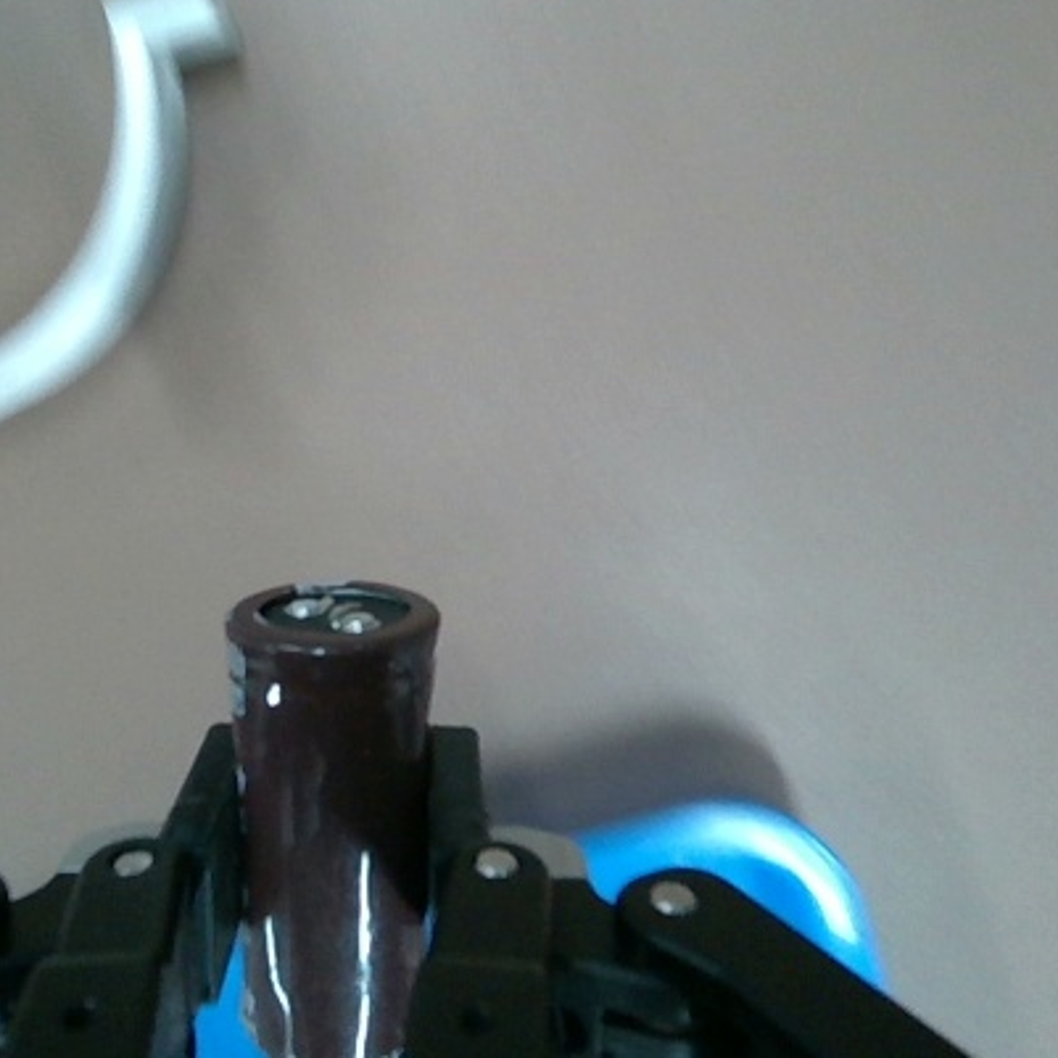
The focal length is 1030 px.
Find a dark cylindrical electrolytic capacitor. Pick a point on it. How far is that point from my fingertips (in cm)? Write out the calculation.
Where the fingertips would meet: pixel (340, 822), depth ≈ 16.4 cm
Dark cylindrical electrolytic capacitor: pixel (328, 660), depth ≈ 12.9 cm
Ahead = object depth − fingertip depth = 12.9 − 16.4 = -3.5 cm
Right of the fingertips ≈ 0.1 cm
Down from the fingertips ≈ -3.4 cm
Distance = √(ahead² + right² + down²) = √((-3.5)² + 0.1² + (-3.4)²) = 4.9 cm
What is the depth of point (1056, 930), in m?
0.315
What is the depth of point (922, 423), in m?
0.286
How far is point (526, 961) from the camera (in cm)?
9.4
